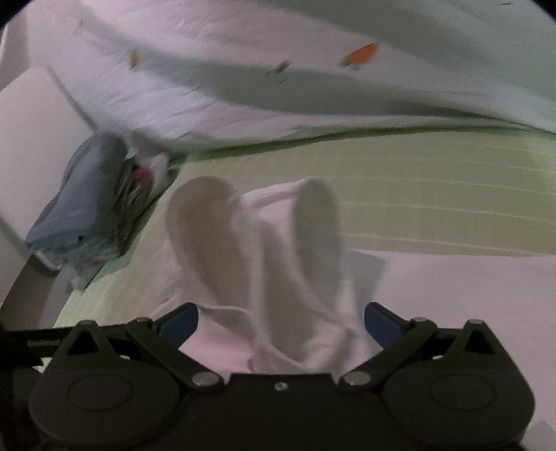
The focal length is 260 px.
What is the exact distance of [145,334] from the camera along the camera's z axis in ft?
0.240

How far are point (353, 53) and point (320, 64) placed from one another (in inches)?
2.05

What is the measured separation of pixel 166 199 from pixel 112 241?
0.459 feet

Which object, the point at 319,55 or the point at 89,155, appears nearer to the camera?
the point at 319,55

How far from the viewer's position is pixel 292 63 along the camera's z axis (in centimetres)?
31.1

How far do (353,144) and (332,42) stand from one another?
160 mm

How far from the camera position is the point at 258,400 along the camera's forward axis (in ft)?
0.161

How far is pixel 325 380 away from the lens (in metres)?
0.056

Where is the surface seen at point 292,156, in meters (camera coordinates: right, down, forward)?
(0.012, -0.132, 0.384)

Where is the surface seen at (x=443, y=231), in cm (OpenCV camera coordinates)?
(15.1, -1.0, 21.1)

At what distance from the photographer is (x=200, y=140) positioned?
456 millimetres

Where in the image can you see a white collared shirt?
(263, 250)

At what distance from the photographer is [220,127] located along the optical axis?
43.3cm

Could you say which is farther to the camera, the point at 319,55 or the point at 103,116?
the point at 103,116

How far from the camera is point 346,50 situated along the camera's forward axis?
28.4 cm

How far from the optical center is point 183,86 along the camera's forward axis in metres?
0.419

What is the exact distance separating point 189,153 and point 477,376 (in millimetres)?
618

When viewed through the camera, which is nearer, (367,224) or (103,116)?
(367,224)
